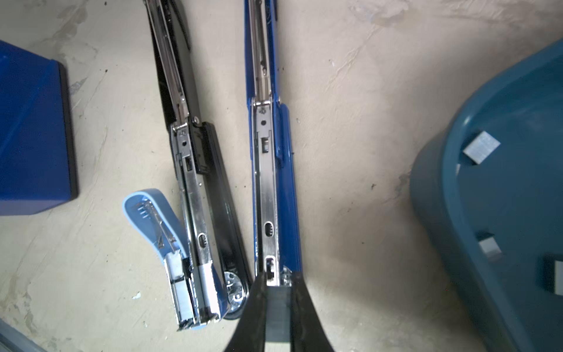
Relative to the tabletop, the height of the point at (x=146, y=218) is 2.6 centimetres.
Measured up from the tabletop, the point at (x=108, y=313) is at 0.0 centimetres.
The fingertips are 6.3 centimetres off the tabletop.
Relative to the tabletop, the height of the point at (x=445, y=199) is 6.6 centimetres.
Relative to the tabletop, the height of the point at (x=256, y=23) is 2.6 centimetres.
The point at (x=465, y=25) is 0.0 centimetres above the tabletop.
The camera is 16.1 centimetres above the tabletop.
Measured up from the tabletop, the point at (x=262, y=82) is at 2.4 centimetres.
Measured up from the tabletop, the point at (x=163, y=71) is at 2.6 centimetres.
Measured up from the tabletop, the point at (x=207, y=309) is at 3.3 centimetres.
